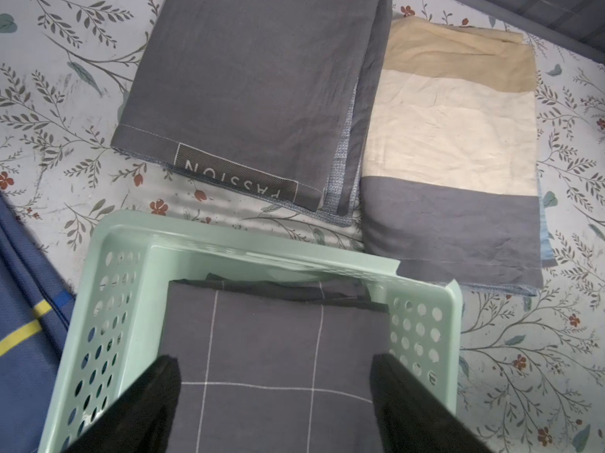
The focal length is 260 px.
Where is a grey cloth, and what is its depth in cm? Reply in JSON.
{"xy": [255, 62], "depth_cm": 25.0}
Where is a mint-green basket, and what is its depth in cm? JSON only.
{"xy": [146, 250], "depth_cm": 23.4}
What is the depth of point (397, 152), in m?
0.269
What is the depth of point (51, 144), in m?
0.232
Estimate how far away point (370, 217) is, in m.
0.262
